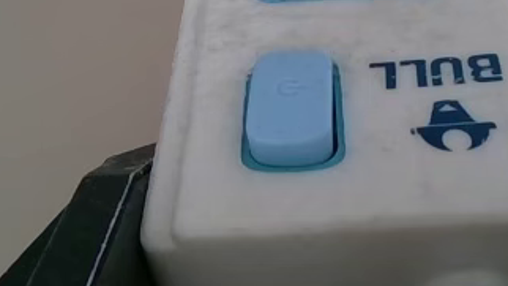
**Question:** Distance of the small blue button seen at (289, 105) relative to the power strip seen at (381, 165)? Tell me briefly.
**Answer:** Approximately 1.3 centimetres.

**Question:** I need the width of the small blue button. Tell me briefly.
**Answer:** Looks like 1.0 centimetres.

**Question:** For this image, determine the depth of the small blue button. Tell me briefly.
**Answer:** The camera is 7.3 centimetres from the small blue button.

